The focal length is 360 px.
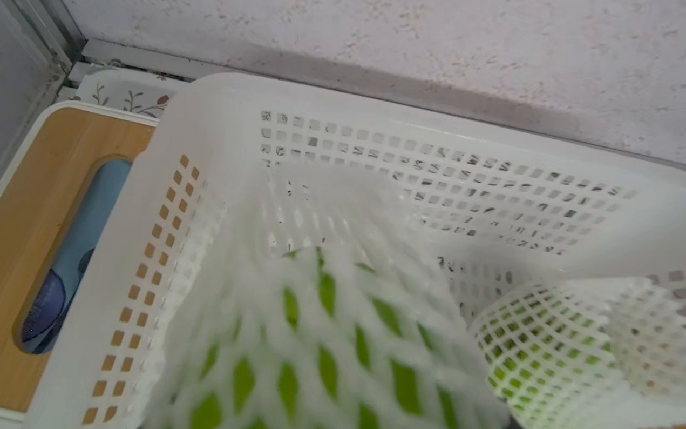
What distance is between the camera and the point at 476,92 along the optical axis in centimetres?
35.0

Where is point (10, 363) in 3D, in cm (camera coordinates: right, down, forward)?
(-17.5, 7.3, 18.9)

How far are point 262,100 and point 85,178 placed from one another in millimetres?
126

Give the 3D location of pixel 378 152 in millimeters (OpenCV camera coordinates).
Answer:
(23, -39, 241)

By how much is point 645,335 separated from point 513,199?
4.24 inches

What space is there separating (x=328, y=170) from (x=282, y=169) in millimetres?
34

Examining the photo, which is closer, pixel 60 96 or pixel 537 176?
pixel 537 176

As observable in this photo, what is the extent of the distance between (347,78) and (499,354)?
0.266 meters

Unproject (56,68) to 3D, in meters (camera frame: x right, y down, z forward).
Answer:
(-0.291, -0.140, 0.353)

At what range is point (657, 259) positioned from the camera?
9.59 inches

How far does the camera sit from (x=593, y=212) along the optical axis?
0.249 m

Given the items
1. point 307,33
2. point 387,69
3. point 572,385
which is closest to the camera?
point 572,385

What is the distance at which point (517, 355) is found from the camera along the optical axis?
0.686ft

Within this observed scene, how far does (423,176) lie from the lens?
0.805ft

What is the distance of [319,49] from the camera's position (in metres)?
0.336

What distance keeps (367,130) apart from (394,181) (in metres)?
0.047

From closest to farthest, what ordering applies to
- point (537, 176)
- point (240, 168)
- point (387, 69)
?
1. point (537, 176)
2. point (240, 168)
3. point (387, 69)

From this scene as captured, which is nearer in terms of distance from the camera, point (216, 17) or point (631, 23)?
point (631, 23)

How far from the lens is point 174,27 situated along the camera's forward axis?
1.115ft

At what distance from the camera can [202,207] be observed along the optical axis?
23.2 cm

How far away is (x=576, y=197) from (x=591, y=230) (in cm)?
3.9

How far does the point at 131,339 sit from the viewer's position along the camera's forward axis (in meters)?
0.191

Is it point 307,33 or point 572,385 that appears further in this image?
point 307,33
